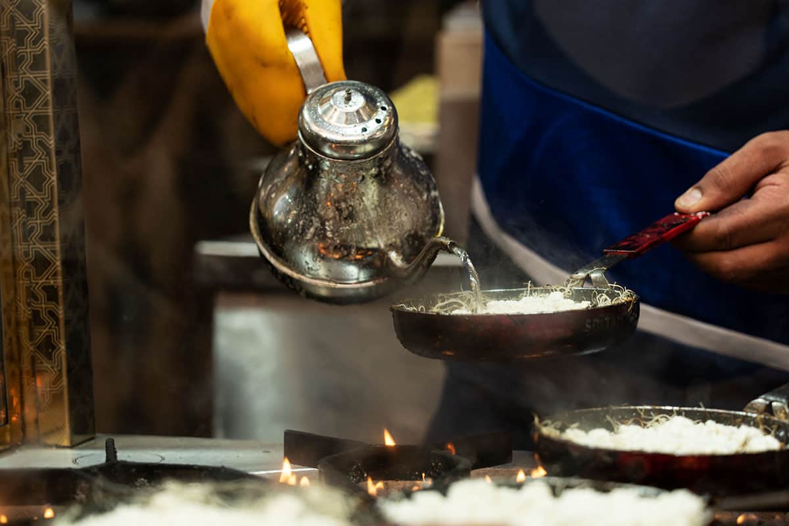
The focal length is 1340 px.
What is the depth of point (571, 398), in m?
1.162
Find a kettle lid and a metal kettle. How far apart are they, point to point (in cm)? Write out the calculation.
Kettle lid: at (347, 119), depth ~ 88.5 cm
Metal kettle: at (346, 196), depth ~ 90.7 cm
Difference across the image ~ 4.9 cm
Depth difference = 90.7 - 88.5 = 2.2 cm
Total distance = sqrt(difference across the image**2 + depth difference**2) = sqrt(4.9**2 + 2.2**2) = 5.4 cm
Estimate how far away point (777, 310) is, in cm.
103.1
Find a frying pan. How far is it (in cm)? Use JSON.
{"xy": [537, 325], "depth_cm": 80.1}
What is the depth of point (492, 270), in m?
1.139
